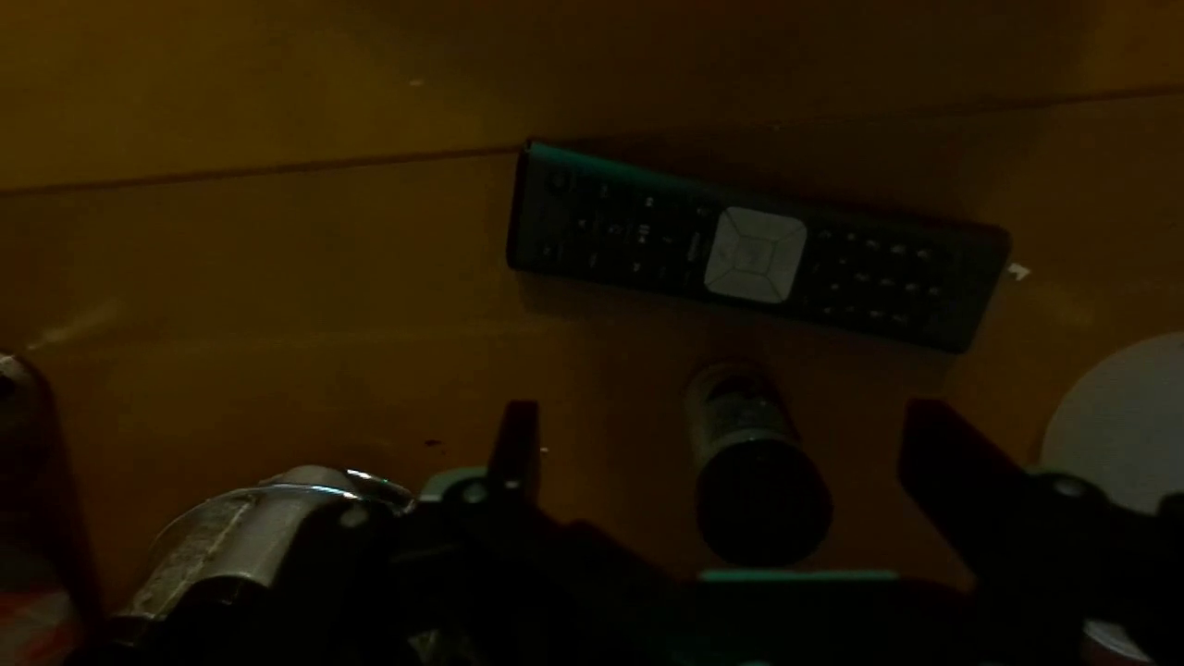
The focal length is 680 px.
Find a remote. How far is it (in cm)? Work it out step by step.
Pixel: (758, 250)
Edge pixels: (513, 204), (992, 293)
Span in pixels = sqrt((992 - 513)**2 + (293 - 204)**2) = 487 px
Real span ~ 18.7 cm
Depth = focal length * real span / span in pixels = 680 * 18.7 / 487 = 26.1 cm
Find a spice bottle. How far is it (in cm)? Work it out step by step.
Pixel: (758, 463)
Edge pixels: (696, 469), (809, 458)
Span in pixels = sqrt((809 - 696)**2 + (469 - 458)**2) = 114 px
Real span ~ 3.8 cm
Depth = focal length * real span / span in pixels = 680 * 3.8 / 114 = 22.7 cm
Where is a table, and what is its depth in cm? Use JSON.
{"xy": [231, 250], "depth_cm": 30.2}
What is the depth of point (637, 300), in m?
0.299
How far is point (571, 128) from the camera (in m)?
0.275
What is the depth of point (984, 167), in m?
0.270
